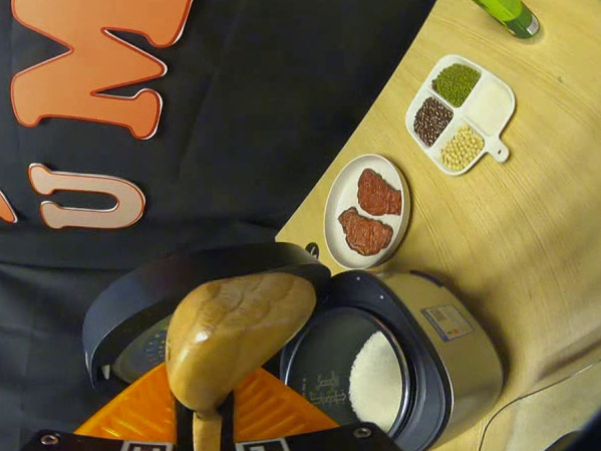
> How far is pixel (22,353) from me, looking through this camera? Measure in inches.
roughly 25.8 in
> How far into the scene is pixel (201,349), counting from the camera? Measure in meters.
roughly 0.083 m
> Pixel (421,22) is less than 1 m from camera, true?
yes
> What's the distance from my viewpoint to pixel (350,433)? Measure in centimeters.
roughly 7.7 cm
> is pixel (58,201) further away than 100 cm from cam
no
